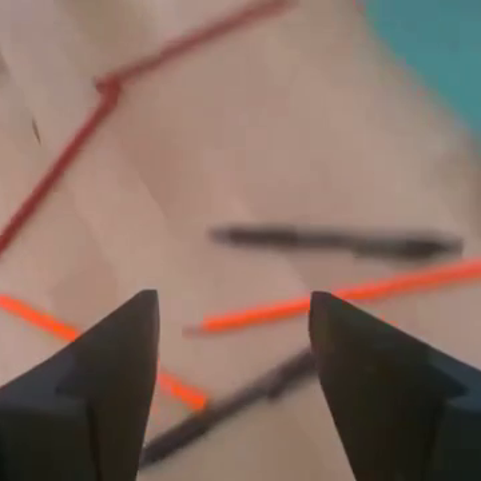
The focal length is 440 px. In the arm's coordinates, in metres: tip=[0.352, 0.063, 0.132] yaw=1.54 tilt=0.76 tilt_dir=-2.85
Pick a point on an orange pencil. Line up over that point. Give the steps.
Orange pencil: pixel (468, 269)
Going straight down, the gripper lands at: (298, 359)
Gap right in the image: about 0.094 m
Gap up in the image: about 0.045 m
Image right, in the arm's axes = (cos(yaw), sin(yaw)) = (cos(1.54), sin(1.54)) = (0.031, 1.000)
Image up, in the arm's axes = (-sin(yaw), cos(yaw)) = (-1.000, 0.031)
Move = gap right * image right + gap up * image up = 0.094 * (0.031, 1.000) + 0.045 * (-1.000, 0.031) = (-0.042, 0.095) m
Goal = tip + move = (0.352, 0.063) + (-0.042, 0.095) = (0.310, 0.158) m
Length of the move = sqrt((-0.042)^2 + 0.095^2) = 0.104 m
Lined up to begin with (within 0.02 m)? 0.104 >= 0.02, so no
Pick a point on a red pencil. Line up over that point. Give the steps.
Red pencil: pixel (110, 99)
Going straight down, the gripper lands at: (298, 359)
Gap right in the image: about -0.125 m
Gap up in the image: about 0.193 m
Image right, in the arm's axes = (cos(yaw), sin(yaw)) = (cos(1.54), sin(1.54)) = (0.031, 1.000)
Image up, in the arm's axes = (-sin(yaw), cos(yaw)) = (-1.000, 0.031)
Move = gap right * image right + gap up * image up = -0.125 * (0.031, 1.000) + 0.193 * (-1.000, 0.031) = (-0.197, -0.119) m
Goal = tip + move = (0.352, 0.063) + (-0.197, -0.119) = (0.155, -0.056) m
Length of the move = sqrt((-0.197)^2 + (-0.119)^2) = 0.230 m
Lined up to begin with (within 0.02 m)? 0.230 >= 0.02, so no
